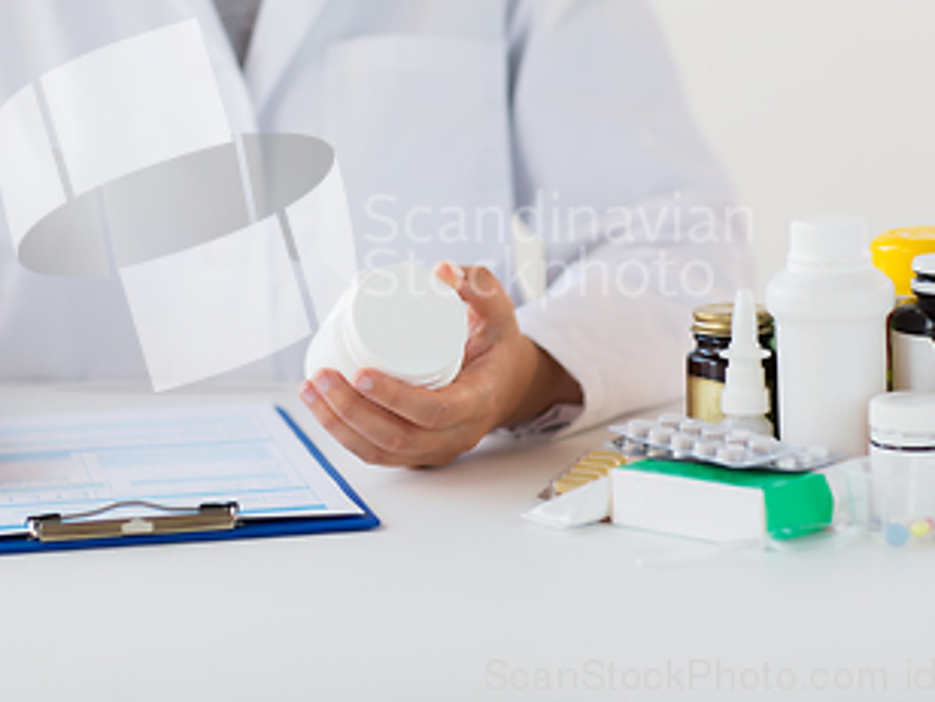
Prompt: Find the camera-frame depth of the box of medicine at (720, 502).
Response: 98.0 centimetres

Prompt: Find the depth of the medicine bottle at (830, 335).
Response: 101.0 centimetres

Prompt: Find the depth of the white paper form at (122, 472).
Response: 109.4 centimetres

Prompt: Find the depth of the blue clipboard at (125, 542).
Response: 99.6 centimetres

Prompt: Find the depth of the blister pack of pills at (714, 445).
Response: 99.5 centimetres

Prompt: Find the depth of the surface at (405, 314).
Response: 106.9 centimetres

